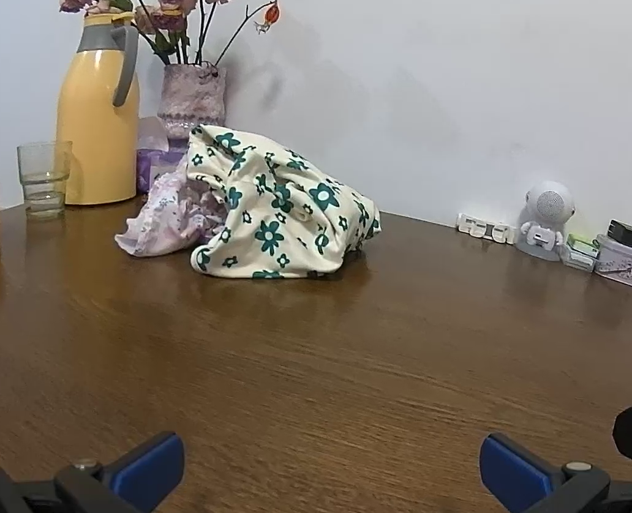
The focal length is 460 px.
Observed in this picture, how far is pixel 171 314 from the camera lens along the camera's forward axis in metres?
0.33

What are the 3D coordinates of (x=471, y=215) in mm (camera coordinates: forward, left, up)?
(781, -276, 78)

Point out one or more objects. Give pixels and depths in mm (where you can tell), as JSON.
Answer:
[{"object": "pale purple garment", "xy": [162, 221], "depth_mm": 445}, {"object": "glass", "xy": [42, 179]}, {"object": "wooden table", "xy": [272, 376], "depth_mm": 270}, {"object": "yellow thermos jug", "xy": [97, 114], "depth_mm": 601}]

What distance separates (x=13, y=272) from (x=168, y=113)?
50.2cm

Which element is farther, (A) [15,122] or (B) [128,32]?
(A) [15,122]

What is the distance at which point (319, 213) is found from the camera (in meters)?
0.43

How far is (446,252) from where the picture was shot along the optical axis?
2.009 feet

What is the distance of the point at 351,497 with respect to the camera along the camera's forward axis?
0.18m

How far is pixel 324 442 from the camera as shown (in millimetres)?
216

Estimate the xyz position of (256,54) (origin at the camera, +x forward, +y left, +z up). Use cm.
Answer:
(84.5, 11.9, 40.7)

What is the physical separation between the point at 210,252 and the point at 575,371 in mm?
328

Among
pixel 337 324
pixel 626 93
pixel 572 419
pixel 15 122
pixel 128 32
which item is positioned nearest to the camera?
pixel 572 419

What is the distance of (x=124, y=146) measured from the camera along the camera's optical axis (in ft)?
2.14

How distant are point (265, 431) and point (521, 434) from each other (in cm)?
15.1

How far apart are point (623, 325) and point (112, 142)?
74.0cm

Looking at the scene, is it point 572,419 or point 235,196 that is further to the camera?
point 235,196

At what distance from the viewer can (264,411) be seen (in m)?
0.24

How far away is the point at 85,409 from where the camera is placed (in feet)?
0.70
